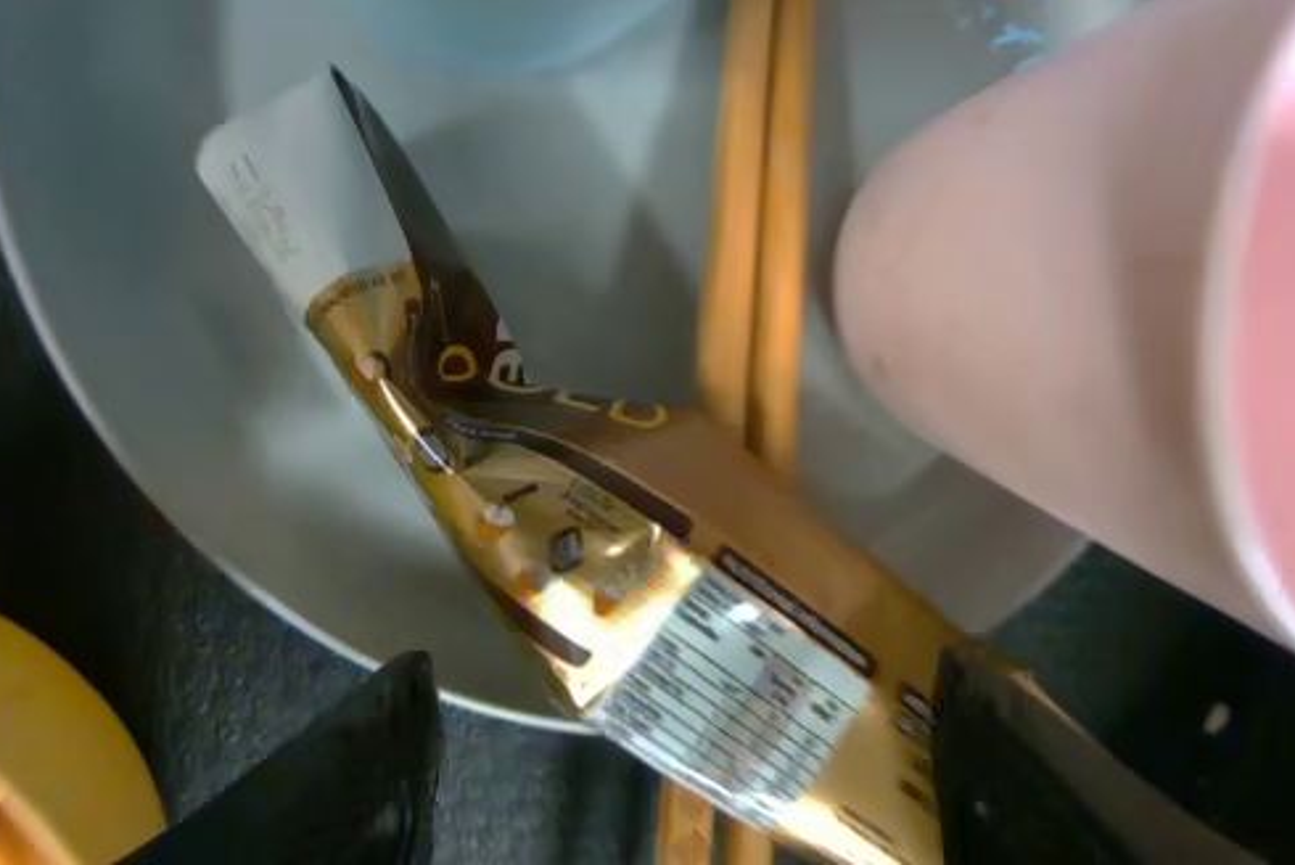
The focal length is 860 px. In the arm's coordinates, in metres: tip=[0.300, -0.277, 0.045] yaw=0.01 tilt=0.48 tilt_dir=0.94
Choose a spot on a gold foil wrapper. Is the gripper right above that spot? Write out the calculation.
Gold foil wrapper: at (640, 562)
Spot straight below the gripper: (662, 664)
Offset right in the image ≈ -0.003 m
Offset up in the image ≈ 0.013 m
Image right, in the arm's axes = (cos(yaw), sin(yaw)) = (cos(0.01), sin(0.01)) = (1.000, 0.010)
Image up, in the arm's axes = (-sin(yaw), cos(yaw)) = (-0.010, 1.000)
Move = offset right · image right + offset up · image up = -0.003 · (1.000, 0.010) + 0.013 · (-0.010, 1.000) = (-0.003, 0.013) m
Target = tip + move = (0.300, -0.277) + (-0.003, 0.013) = (0.297, -0.264) m
Length of the move = √((-0.003)² + 0.013²) = 0.013 m
Lined up (within 0.02 m)? 0.013 < 0.02, so yes
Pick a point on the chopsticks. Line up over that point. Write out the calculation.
Chopsticks: at (757, 234)
Spot straight below the gripper: (662, 664)
Offset right in the image ≈ 0.024 m
Offset up in the image ≈ 0.056 m
Image right, in the arm's axes = (cos(yaw), sin(yaw)) = (cos(0.01), sin(0.01)) = (1.000, 0.010)
Image up, in the arm's axes = (-sin(yaw), cos(yaw)) = (-0.010, 1.000)
Move = offset right · image right + offset up · image up = 0.024 · (1.000, 0.010) + 0.056 · (-0.010, 1.000) = (0.023, 0.056) m
Target = tip + move = (0.300, -0.277) + (0.023, 0.056) = (0.323, -0.221) m
Length of the move = √(0.023² + 0.056²) = 0.061 m
Lined up to begin with (within 0.02 m)? 0.061 ≥ 0.02, so no
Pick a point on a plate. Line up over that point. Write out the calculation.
Plate: at (136, 361)
Spot straight below the gripper: (662, 664)
Offset right in the image ≈ -0.064 m
Offset up in the image ≈ 0.036 m
Image right, in the arm's axes = (cos(yaw), sin(yaw)) = (cos(0.01), sin(0.01)) = (1.000, 0.010)
Image up, in the arm's axes = (-sin(yaw), cos(yaw)) = (-0.010, 1.000)
Move = offset right · image right + offset up · image up = -0.064 · (1.000, 0.010) + 0.036 · (-0.010, 1.000) = (-0.064, 0.035) m
Target = tip + move = (0.300, -0.277) + (-0.064, 0.035) = (0.236, -0.242) m
Length of the move = √((-0.064)² + 0.035²) = 0.073 m
Lined up to begin with (within 0.02 m)? 0.073 ≥ 0.02, so no
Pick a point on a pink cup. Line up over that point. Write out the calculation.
Pink cup: at (1116, 310)
Spot straight below the gripper: (662, 664)
Offset right in the image ≈ 0.031 m
Offset up in the image ≈ 0.043 m
Image right, in the arm's axes = (cos(yaw), sin(yaw)) = (cos(0.01), sin(0.01)) = (1.000, 0.010)
Image up, in the arm's axes = (-sin(yaw), cos(yaw)) = (-0.010, 1.000)
Move = offset right · image right + offset up · image up = 0.031 · (1.000, 0.010) + 0.043 · (-0.010, 1.000) = (0.031, 0.043) m
Target = tip + move = (0.300, -0.277) + (0.031, 0.043) = (0.331, -0.234) m
Length of the move = √(0.031² + 0.043²) = 0.053 m
Lined up to begin with (within 0.02 m)? 0.053 ≥ 0.02, so no
